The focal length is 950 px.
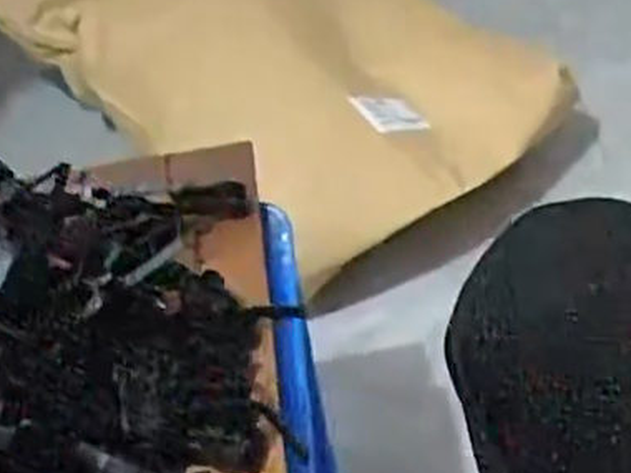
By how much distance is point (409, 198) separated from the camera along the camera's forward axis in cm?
97.8

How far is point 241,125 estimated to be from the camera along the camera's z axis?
101.4 cm

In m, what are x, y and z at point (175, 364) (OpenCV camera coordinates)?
(-0.067, 0.061, 0.460)

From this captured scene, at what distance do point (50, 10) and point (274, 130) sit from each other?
355 mm

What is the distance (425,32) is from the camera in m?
1.024

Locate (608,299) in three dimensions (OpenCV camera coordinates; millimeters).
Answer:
(116, 25, 373)

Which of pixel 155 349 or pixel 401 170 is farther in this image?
pixel 401 170

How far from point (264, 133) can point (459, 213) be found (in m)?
0.219

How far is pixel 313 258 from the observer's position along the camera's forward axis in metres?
0.955

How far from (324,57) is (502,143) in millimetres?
217

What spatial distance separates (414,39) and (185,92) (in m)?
0.262

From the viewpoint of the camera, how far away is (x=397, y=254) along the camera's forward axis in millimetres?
970

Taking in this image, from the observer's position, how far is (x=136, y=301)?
1.537ft

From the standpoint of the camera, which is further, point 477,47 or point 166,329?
point 477,47

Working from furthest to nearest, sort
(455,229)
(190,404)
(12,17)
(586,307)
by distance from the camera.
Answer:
(12,17) → (455,229) → (190,404) → (586,307)

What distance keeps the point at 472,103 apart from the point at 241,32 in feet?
0.877

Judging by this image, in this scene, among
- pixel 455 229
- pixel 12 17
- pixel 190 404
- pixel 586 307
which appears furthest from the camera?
pixel 12 17

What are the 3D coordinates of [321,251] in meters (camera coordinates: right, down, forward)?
(0.006, 0.015, 0.961)

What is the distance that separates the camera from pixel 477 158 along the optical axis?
1.008 m

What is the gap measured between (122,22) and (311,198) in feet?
1.147

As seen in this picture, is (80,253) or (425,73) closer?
(80,253)

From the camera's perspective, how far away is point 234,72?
3.421 feet

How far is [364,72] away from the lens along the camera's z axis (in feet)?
3.382
